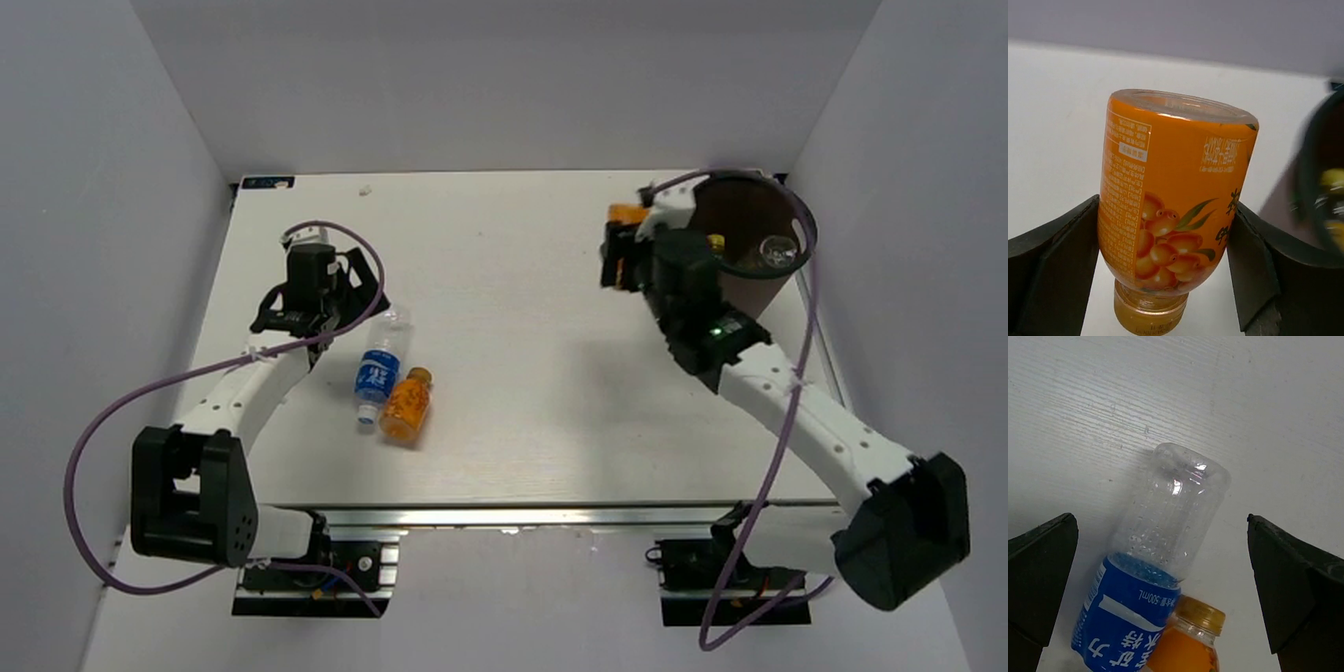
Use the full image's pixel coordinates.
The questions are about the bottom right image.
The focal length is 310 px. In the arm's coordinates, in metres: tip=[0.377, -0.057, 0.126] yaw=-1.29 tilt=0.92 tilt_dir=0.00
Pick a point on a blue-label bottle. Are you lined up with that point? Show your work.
Blue-label bottle: at (1163, 539)
Where the gripper would land if it went straight down: (1120, 504)
Gap right in the image ≈ 0.038 m
Gap up in the image ≈ -0.032 m
Image right, in the arm's axes = (cos(yaw), sin(yaw)) = (cos(-1.29), sin(-1.29)) = (0.277, -0.961)
Image up, in the arm's axes = (-sin(yaw), cos(yaw)) = (0.961, 0.277)
Move = gap right × image right + gap up × image up = 0.038 × (0.277, -0.961) + (-0.032) × (0.961, 0.277) = (-0.020, -0.045) m
Goal = tip + move = (0.377, -0.057) + (-0.020, -0.045) = (0.357, -0.102) m
Length of the move = √((-0.020)² + (-0.045)²) = 0.049 m
Lined up (within 0.02 m)? 0.049 ≥ 0.02, so no
